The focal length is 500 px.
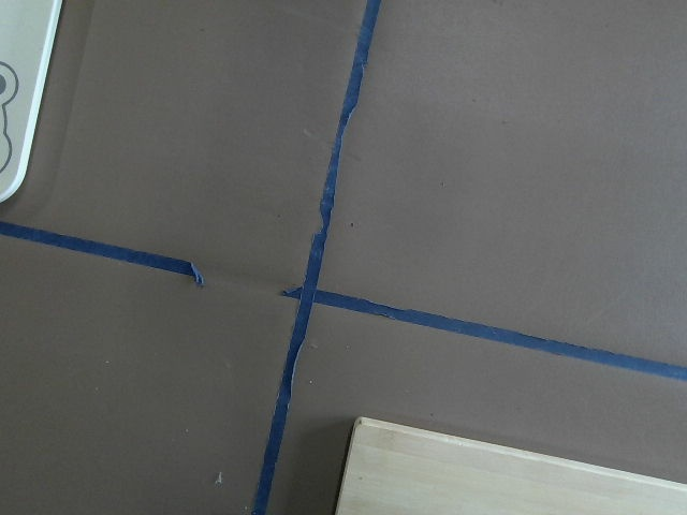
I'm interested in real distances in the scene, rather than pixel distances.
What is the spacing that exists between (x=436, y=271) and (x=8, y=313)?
1.059 feet

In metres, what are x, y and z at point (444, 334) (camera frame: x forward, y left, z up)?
(0.371, -0.075, -0.059)

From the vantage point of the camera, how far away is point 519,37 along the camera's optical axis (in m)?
0.377

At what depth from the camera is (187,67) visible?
0.376 meters

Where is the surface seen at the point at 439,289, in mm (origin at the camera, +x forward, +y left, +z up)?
(372, -71, -25)

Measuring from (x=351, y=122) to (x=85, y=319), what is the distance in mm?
248

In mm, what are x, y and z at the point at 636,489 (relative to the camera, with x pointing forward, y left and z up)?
(356, -210, -169)

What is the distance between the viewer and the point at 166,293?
1.220 feet

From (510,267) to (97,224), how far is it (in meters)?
0.312

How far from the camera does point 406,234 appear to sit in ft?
1.224

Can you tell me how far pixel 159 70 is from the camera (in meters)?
0.376

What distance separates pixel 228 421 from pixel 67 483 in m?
0.129

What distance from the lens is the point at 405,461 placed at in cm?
35.4

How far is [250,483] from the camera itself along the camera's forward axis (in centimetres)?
36.8

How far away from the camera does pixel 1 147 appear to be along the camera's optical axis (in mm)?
371

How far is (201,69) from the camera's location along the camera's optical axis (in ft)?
1.233

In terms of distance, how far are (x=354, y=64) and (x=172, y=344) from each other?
0.252m

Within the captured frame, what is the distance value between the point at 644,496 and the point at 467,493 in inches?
5.06
